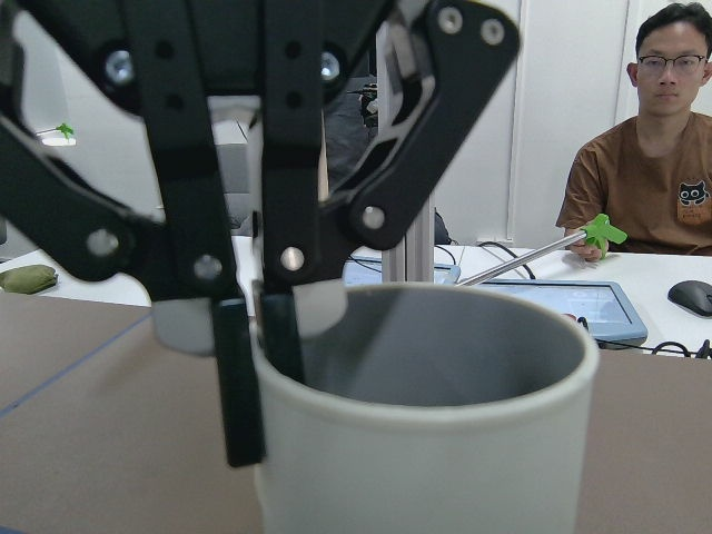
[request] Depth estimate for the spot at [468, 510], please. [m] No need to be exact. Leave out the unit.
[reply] 0.10
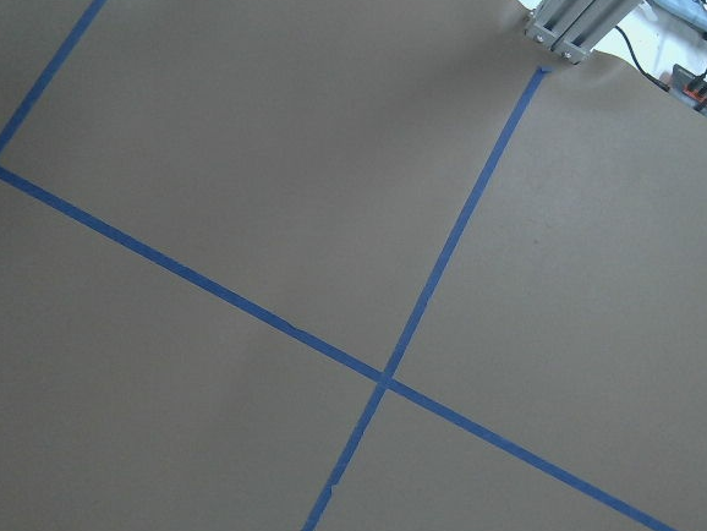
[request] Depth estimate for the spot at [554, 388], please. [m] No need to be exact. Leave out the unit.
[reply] 0.54
